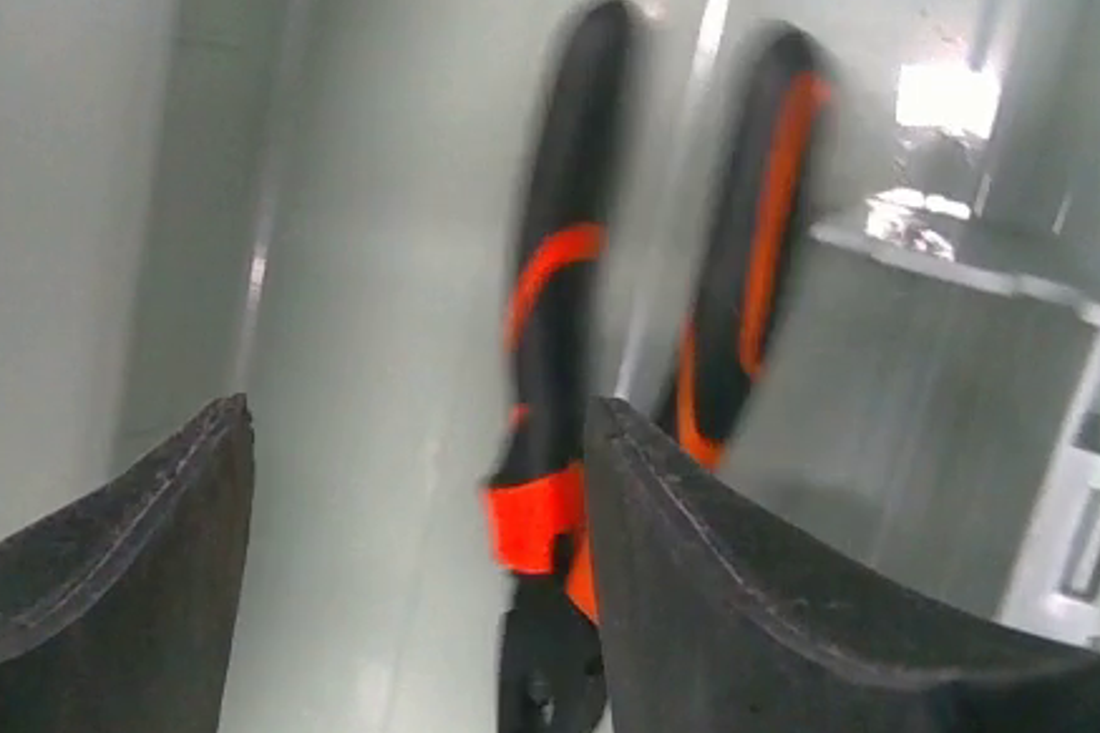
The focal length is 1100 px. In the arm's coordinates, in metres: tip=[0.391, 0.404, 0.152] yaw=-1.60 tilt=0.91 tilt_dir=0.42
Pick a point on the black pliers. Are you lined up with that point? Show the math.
Black pliers: at (550, 681)
Going straight down, the gripper lands at: (674, 326)
Offset right in the image: about -0.026 m
Offset up in the image: about -0.089 m
Image right, in the arm's axes = (cos(yaw), sin(yaw)) = (cos(-1.60), sin(-1.60)) = (-0.029, -1.000)
Image up, in the arm's axes = (-sin(yaw), cos(yaw)) = (1.000, -0.029)
Move = offset right * image right + offset up * image up = -0.026 * (-0.029, -1.000) + (-0.089) * (1.000, -0.029) = (-0.088, 0.029) m
Goal = tip + move = (0.391, 0.404) + (-0.088, 0.029) = (0.303, 0.433) m
Distance to move = sqrt((-0.088)^2 + 0.029^2) = 0.093 m
Lined up (within 0.02 m)? 0.093 >= 0.02, so no
